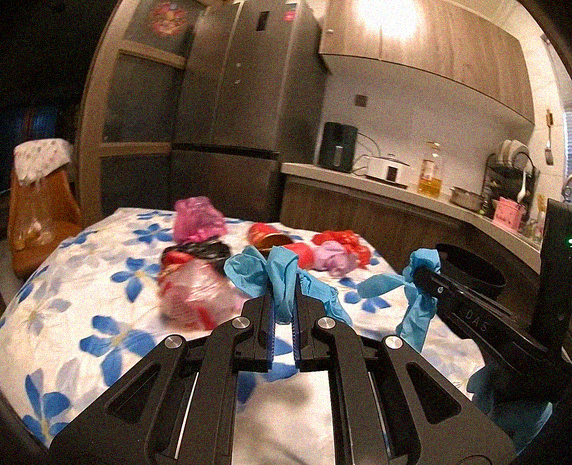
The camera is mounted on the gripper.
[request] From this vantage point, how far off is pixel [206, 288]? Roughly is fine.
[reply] roughly 21 centimeters
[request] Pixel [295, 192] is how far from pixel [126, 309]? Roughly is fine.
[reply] roughly 96 centimeters
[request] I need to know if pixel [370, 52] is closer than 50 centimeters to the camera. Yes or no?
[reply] no
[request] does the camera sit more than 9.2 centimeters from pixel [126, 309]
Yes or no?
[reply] yes
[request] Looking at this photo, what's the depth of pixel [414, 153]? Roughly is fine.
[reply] roughly 126 centimeters
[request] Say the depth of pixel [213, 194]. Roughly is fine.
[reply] roughly 112 centimeters
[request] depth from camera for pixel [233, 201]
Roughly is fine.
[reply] roughly 108 centimeters
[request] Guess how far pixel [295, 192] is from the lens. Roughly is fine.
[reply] roughly 109 centimeters
